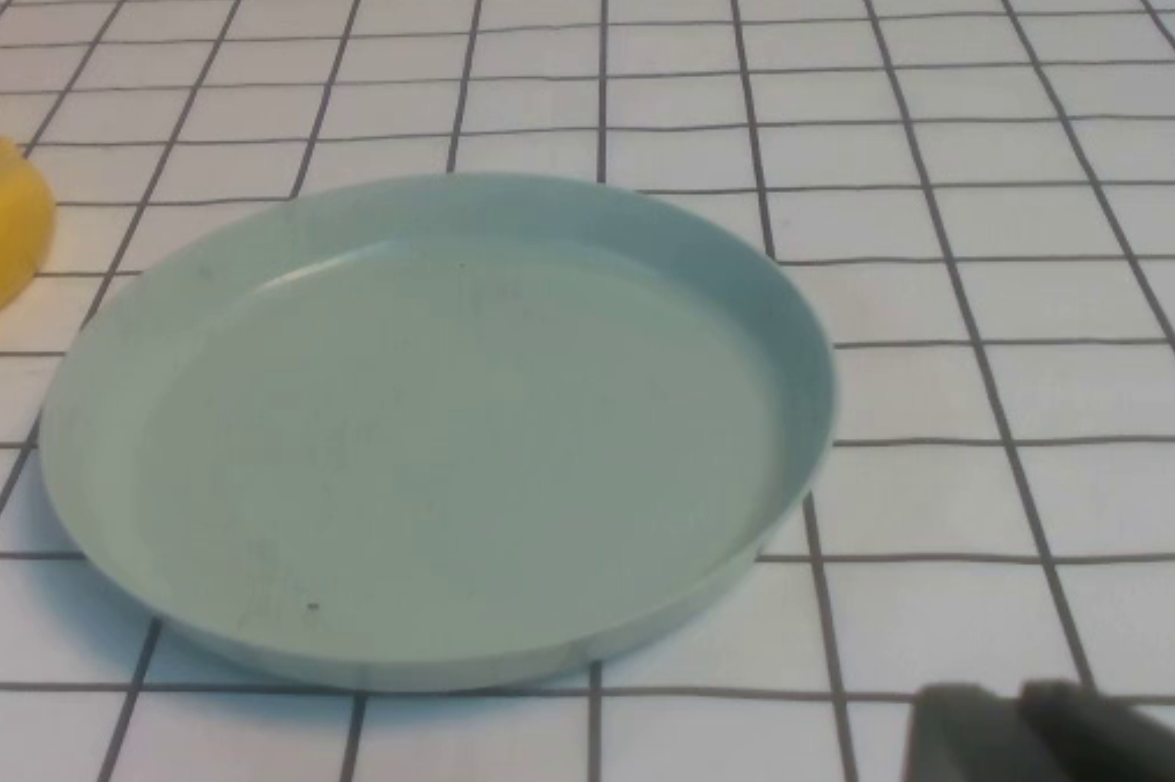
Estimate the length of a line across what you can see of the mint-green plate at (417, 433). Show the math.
Actual span ≈ 19.5 cm
Opposite edges: (42, 432), (831, 432)
Span in pixels = 831 - 42 = 789 px
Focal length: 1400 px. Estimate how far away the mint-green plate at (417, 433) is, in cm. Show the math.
Distance from the camera = focal length × actual span / span in pixels = 1400 × 19.5 / 789 = 34.6 cm
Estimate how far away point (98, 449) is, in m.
0.363
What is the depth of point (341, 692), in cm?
31.0
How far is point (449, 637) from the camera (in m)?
0.315
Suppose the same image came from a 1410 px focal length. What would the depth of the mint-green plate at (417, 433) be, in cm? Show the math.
Distance from the camera = focal length × actual span / span in pixels = 1410 × 19.5 / 789 = 34.8 cm
